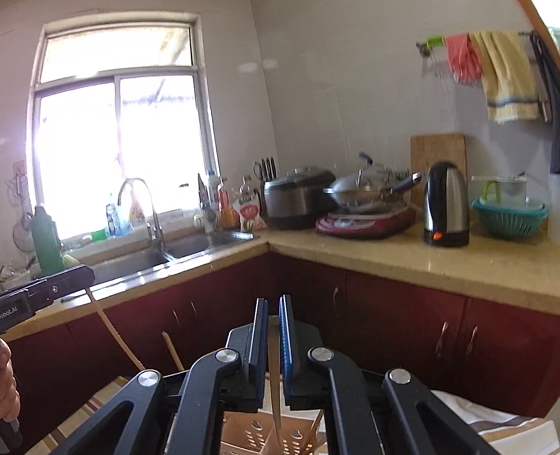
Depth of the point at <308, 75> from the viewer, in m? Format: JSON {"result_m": 1.33}
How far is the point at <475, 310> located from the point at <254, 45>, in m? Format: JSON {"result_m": 2.04}
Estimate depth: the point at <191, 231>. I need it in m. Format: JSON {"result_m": 1.33}
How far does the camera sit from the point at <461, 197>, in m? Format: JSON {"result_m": 0.56}
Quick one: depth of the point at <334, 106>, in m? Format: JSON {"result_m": 1.26}
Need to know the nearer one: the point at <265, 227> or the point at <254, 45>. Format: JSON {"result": "point at <265, 227>"}
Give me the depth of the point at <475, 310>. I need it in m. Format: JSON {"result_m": 0.40}
